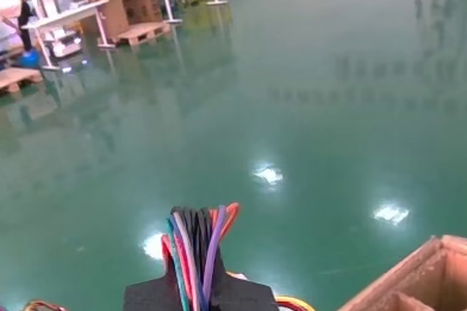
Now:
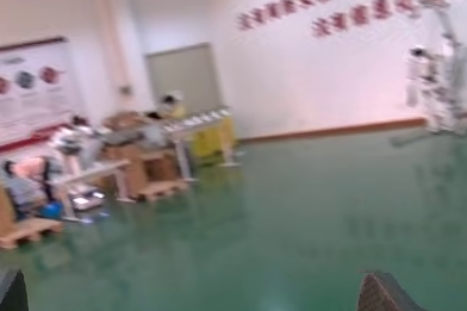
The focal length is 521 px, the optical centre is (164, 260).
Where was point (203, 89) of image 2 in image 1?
out of view
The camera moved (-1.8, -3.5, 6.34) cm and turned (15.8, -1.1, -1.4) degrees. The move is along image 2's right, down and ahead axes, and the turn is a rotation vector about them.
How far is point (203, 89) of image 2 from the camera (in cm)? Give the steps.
Same point in image 1: out of view, so can't triangulate
Depth ~ 883.1 cm
